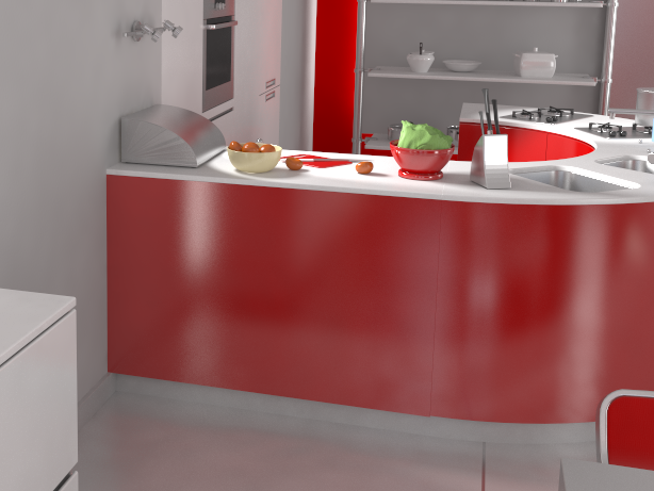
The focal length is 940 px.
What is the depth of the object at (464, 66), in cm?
671.5
